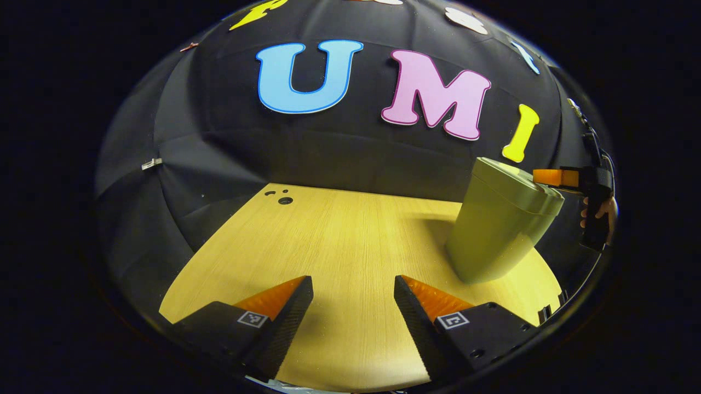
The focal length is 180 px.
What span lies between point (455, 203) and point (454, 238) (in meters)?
0.362

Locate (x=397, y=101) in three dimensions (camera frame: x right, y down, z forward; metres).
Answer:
(0.139, -0.340, 0.427)

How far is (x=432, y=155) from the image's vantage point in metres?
0.537

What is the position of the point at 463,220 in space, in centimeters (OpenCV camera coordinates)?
(27.5, 5.0, 36.4)

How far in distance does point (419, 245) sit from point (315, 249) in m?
0.276

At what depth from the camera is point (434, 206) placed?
0.652 metres

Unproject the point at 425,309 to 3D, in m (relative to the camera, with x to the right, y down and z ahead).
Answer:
(0.049, 0.080, 0.087)

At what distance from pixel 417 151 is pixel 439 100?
21.5cm

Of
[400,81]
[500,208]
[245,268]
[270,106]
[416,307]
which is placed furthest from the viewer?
[270,106]

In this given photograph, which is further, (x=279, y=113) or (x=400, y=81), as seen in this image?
(x=279, y=113)

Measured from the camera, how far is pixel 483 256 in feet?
0.853

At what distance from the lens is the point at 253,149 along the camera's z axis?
55.1cm

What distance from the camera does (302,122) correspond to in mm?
490

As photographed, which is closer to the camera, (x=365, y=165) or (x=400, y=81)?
(x=400, y=81)

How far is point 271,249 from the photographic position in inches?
15.00

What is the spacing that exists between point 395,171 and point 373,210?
0.177m

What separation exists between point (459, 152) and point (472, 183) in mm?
257

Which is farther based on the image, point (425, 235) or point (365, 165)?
point (365, 165)

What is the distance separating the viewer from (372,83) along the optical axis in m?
0.402

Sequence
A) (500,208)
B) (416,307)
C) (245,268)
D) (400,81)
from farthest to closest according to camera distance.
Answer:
(400,81), (245,268), (500,208), (416,307)

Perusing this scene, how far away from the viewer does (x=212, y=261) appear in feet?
0.974

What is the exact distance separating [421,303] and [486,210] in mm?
285

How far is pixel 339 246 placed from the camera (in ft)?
1.383
